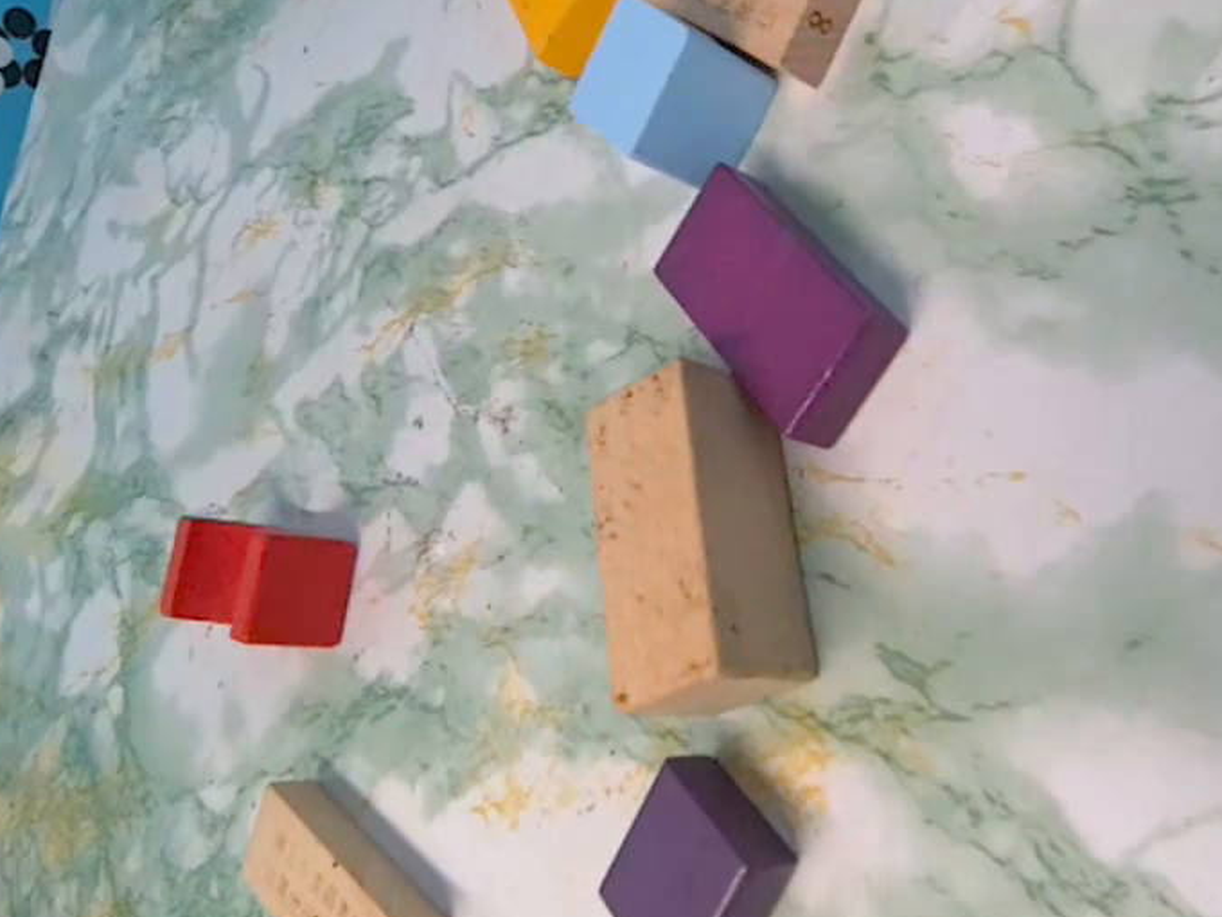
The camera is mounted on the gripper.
1. Would you say the purple brick at (770,299) is wider than 0.71 in? Yes or no?
Yes.
2. Using the wrist camera's axes, express the position of the purple cube at (698,874) relative to the purple brick at (770,299) as left/right, up/down and forward/back distances.
1 in to the left; 4 in down; 1 in back.
3. Answer up or down. In the frame, which way is the purple cube at (698,874) from the tan block at (698,545)?
Down.
